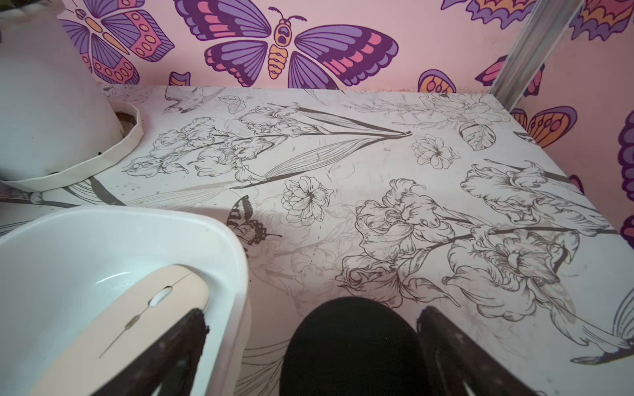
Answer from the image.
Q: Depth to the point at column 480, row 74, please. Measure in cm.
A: 39.5 centimeters
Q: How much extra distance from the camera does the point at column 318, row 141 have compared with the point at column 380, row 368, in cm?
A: 21.0 centimeters
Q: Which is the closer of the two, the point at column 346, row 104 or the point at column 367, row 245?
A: the point at column 367, row 245
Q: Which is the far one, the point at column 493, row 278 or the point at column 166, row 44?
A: the point at column 166, row 44
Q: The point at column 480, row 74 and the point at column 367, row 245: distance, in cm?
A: 39.7 centimeters
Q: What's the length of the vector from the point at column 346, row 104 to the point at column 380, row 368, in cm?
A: 34.5 centimeters
